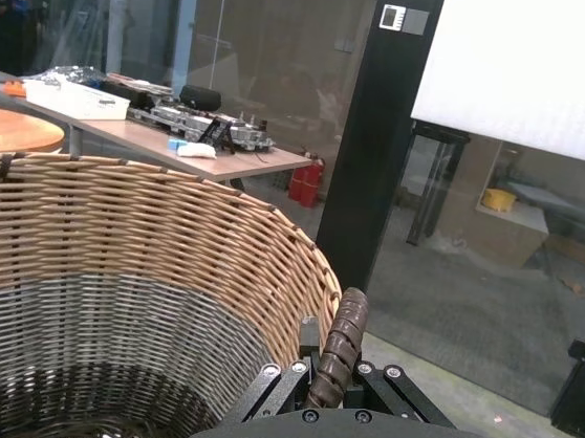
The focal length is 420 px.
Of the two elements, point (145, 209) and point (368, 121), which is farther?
point (368, 121)

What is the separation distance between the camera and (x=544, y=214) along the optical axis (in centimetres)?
155.4

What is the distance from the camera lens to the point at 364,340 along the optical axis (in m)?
1.940

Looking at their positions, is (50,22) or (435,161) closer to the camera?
(435,161)

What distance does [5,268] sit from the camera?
1.224 ft

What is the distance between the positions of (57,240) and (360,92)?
1.552 meters

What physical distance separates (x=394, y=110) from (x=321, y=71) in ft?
1.369

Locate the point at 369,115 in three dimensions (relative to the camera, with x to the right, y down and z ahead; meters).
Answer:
(0.328, -0.439, 1.754)

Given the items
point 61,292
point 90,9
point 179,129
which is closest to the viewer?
point 61,292

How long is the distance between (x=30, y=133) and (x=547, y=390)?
213.3 cm

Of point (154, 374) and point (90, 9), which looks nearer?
point (154, 374)

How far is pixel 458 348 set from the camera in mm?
1825

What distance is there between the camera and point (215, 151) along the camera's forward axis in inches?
63.28

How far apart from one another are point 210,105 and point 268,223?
1.458m

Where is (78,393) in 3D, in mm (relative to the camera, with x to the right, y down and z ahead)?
(-232, 189, 447)

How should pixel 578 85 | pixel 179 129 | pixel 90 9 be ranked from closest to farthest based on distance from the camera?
pixel 578 85 → pixel 179 129 → pixel 90 9

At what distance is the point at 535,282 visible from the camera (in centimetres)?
162.3

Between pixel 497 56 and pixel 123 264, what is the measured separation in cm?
154.6

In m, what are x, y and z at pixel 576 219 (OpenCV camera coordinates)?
(1.057, 0.002, 1.507)

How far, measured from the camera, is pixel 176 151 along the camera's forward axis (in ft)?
4.862

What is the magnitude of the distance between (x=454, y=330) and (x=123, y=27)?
2458 millimetres

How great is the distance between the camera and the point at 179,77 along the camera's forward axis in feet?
7.602

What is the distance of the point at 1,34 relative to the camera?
301.6 cm
